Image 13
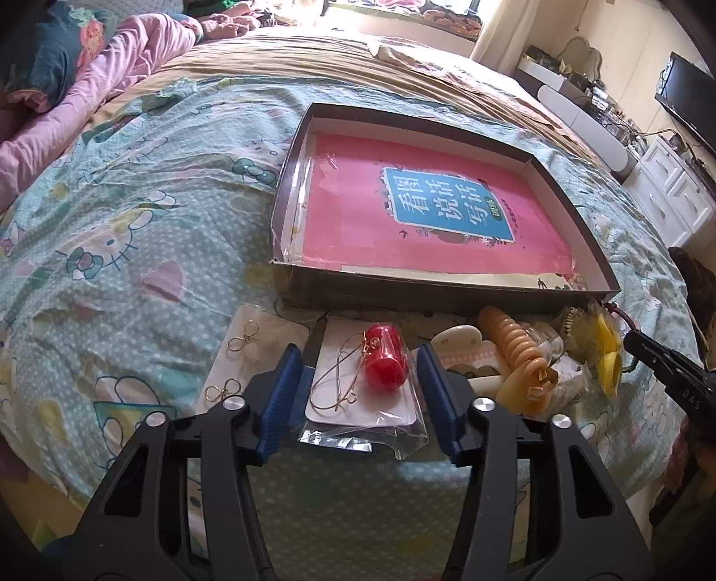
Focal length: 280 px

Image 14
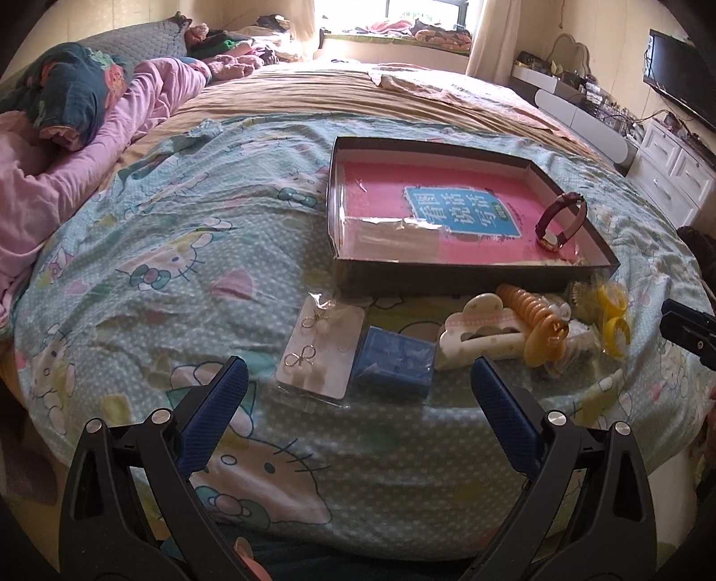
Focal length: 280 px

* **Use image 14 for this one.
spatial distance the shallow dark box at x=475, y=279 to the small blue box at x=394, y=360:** 9.1 cm
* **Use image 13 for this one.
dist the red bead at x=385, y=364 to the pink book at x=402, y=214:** 14.6 cm
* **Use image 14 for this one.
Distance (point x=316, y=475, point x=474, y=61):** 305.4 cm
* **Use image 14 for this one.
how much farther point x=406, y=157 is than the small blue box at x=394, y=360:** 19.3 cm
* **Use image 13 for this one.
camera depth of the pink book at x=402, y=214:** 21.4 cm
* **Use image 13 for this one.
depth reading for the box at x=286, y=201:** 17.1 cm
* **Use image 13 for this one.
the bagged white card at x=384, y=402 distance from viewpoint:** 9.6 cm
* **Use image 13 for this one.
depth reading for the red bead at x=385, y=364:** 9.9 cm
